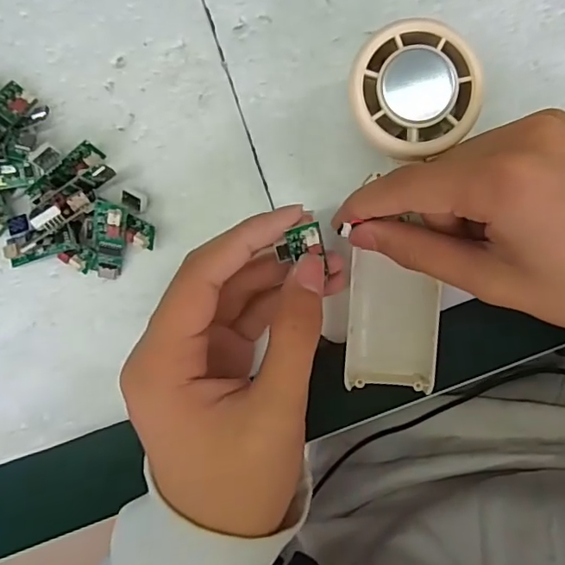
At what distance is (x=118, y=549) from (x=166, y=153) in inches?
7.05

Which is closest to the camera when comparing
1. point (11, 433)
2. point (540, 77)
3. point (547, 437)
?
point (540, 77)

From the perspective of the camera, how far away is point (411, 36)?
19.9cm

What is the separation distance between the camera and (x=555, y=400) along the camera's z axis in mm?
364

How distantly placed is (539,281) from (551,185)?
0.039 m

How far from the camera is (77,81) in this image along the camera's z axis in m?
0.273

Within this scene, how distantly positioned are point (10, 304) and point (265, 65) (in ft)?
0.571

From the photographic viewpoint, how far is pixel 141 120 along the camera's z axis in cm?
27.2

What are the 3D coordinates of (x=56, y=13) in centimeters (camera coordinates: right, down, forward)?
(-11.4, -14.1, 27.4)

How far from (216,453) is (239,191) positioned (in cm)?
12.5

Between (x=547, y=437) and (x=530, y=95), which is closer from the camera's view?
(x=530, y=95)

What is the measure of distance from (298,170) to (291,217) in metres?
0.062

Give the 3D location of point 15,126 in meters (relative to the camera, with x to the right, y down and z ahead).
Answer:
(-0.126, -0.078, 0.266)

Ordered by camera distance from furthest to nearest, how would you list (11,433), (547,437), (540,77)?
(547,437)
(11,433)
(540,77)

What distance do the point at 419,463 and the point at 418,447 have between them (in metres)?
0.019

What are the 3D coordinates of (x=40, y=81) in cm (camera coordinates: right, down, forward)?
(-12.0, -10.5, 27.5)

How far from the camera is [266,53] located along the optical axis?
0.263 metres

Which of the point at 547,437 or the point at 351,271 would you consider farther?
the point at 547,437

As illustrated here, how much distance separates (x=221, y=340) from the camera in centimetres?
24.1

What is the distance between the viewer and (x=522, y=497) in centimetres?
29.6

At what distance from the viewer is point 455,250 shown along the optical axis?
0.206 meters

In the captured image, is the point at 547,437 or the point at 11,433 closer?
the point at 11,433

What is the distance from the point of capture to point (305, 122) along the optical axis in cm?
26.1
